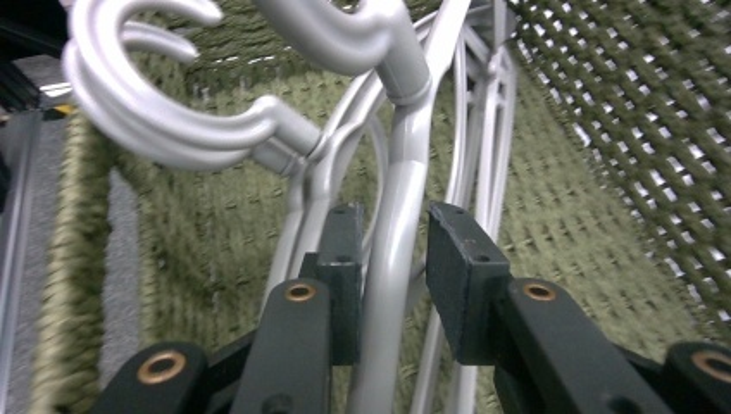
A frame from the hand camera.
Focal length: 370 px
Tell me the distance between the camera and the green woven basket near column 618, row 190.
23.0 cm
